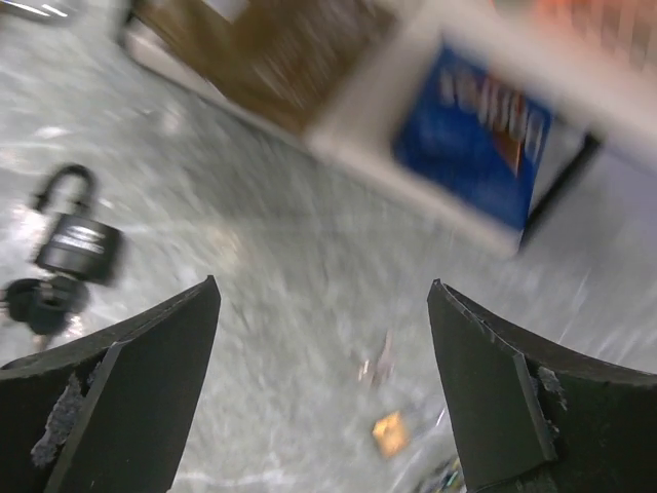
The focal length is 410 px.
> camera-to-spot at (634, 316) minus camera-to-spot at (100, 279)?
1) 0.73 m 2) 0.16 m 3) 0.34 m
2
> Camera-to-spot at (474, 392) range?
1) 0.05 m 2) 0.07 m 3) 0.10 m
3
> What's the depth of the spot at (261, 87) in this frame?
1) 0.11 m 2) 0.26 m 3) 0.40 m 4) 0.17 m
3
